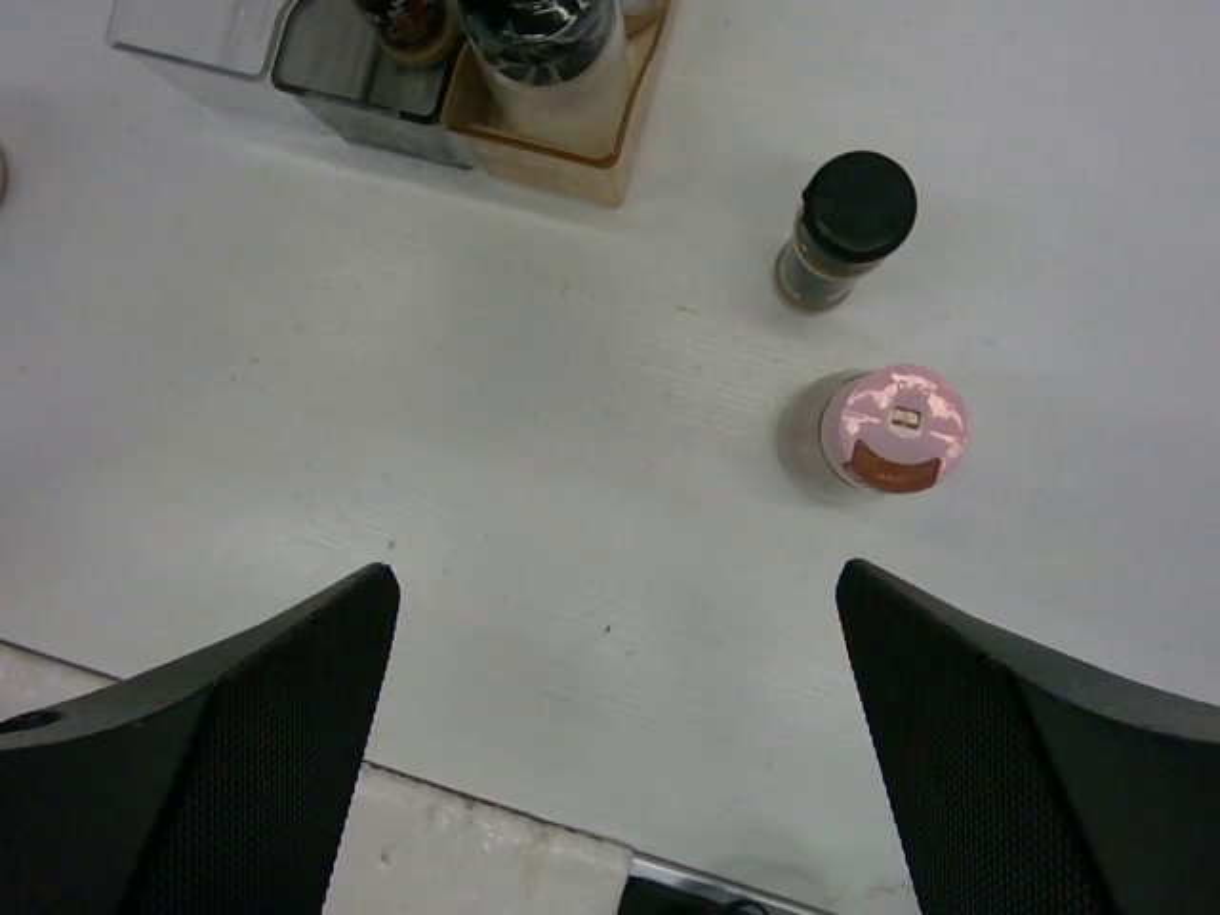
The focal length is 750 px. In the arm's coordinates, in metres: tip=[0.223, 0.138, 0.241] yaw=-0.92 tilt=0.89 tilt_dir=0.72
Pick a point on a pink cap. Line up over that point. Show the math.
Pink cap: pixel (896, 427)
Where the gripper would land: (667, 509)
Offset right in the image ≈ 0.086 m
Offset up in the image ≈ 0.034 m
Image right, in the arm's axes = (cos(yaw), sin(yaw)) = (cos(-0.92), sin(-0.92)) = (0.606, -0.796)
Image up, in the arm's axes = (-sin(yaw), cos(yaw)) = (0.796, 0.606)
Move = offset right * image right + offset up * image up = 0.086 * (0.606, -0.796) + 0.034 * (0.796, 0.606) = (0.079, -0.048) m
New position = tip + move = (0.223, 0.138) + (0.079, -0.048) = (0.302, 0.090) m
Length of the move = sqrt(0.079^2 + (-0.048)^2) = 0.092 m
Lined up before the move (within 0.02 m)? 0.092 >= 0.02, so no
